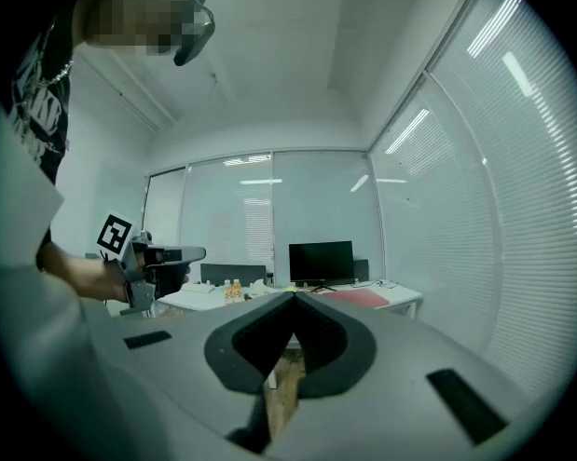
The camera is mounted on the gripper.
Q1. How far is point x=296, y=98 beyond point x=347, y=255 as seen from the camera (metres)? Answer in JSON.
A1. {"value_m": 0.46}

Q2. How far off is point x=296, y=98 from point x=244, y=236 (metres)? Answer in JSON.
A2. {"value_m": 2.29}

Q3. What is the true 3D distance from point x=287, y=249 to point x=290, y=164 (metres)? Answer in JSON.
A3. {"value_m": 1.03}

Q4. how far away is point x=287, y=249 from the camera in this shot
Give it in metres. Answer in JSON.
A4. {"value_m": 1.52}

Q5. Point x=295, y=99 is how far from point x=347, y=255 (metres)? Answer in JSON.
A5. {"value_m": 2.44}

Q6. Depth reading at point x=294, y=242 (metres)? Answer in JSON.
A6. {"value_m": 1.52}

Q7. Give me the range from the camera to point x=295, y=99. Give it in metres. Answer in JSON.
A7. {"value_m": 1.74}

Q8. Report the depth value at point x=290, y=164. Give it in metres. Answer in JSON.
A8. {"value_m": 1.63}

